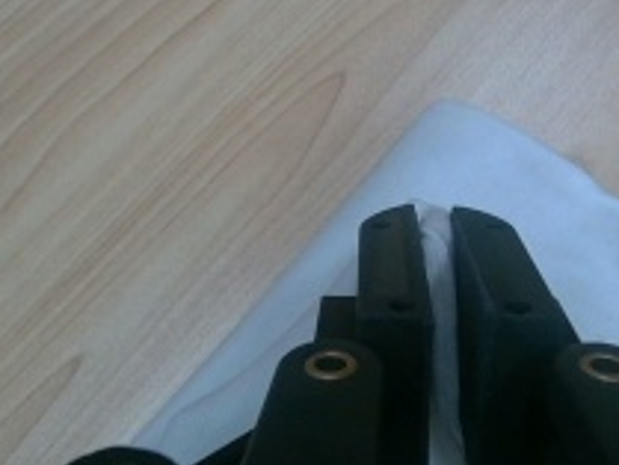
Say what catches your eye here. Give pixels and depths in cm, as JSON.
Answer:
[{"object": "pale wooden table", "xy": [37, 149], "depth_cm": 19.2}]

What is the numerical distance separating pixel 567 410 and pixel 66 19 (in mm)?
196

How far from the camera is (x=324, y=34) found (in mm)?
179

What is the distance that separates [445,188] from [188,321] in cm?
7.0

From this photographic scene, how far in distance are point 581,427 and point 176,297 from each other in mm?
119

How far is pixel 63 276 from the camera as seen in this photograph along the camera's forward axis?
17.5 centimetres

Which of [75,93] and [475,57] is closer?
[475,57]

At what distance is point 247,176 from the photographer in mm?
170

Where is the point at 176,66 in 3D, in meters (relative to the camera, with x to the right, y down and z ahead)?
(-0.038, -0.048, 0.189)

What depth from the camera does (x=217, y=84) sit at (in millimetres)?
183

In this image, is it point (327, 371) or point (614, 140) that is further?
point (614, 140)

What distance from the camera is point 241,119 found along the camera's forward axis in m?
0.176

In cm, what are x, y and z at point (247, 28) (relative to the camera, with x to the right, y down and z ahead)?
(-1.8, -5.9, 18.7)

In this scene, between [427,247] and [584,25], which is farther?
[584,25]

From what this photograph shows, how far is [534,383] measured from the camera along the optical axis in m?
0.073

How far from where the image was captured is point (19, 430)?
163 millimetres

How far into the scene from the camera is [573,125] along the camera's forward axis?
150 millimetres

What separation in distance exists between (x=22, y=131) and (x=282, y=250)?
9.2cm
